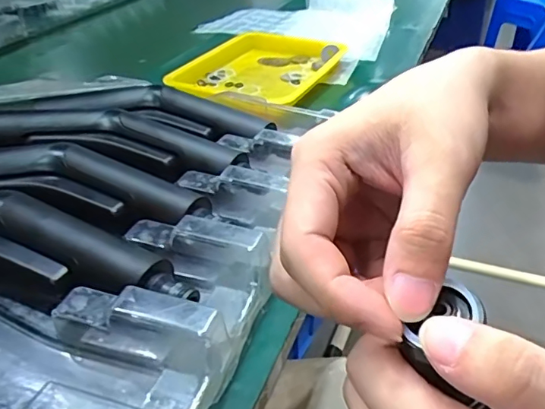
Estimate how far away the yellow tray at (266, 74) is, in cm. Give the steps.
Edge pixels: (163, 82), (346, 48)
Physical span ≈ 24.7 cm
Apparent span = √((346 − 163)² + (82 − 48)²) = 186 px
Focal length ≈ 500 px
Distance = focal length × physical span ÷ apparent span = 500 × 24.7 ÷ 186 = 66.4 cm
